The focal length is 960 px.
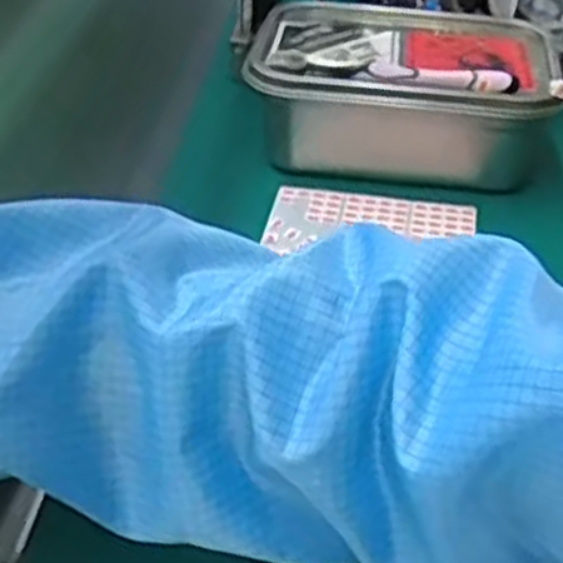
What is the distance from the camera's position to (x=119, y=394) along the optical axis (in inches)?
15.02

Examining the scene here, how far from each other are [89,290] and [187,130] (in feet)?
1.435

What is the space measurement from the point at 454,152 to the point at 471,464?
44.1cm

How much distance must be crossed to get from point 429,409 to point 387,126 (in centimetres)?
40.2

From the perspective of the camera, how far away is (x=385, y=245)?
38.3cm

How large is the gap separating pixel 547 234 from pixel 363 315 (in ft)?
1.370

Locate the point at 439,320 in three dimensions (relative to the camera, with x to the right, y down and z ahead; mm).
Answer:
(57, 14, 341)

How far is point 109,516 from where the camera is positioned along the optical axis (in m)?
0.394

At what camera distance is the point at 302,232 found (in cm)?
68.6

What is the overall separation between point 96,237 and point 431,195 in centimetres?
36.5

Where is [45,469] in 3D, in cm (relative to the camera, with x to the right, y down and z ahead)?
(-9.0, 7.2, 38.2)

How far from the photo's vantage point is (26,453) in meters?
0.377

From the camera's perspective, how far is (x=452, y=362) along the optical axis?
0.334 m

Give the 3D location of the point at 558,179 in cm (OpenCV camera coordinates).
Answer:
(21.6, -8.0, 72.9)

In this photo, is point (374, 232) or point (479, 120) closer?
point (374, 232)

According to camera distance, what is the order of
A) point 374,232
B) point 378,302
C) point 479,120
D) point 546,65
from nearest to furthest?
point 378,302
point 374,232
point 479,120
point 546,65

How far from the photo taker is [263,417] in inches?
13.92

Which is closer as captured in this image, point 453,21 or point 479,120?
point 479,120

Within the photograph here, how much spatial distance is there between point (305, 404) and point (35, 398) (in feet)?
0.336

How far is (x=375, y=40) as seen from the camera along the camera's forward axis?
0.748m

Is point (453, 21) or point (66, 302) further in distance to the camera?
point (453, 21)

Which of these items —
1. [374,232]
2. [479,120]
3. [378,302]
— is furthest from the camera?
[479,120]

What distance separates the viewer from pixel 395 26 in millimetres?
780
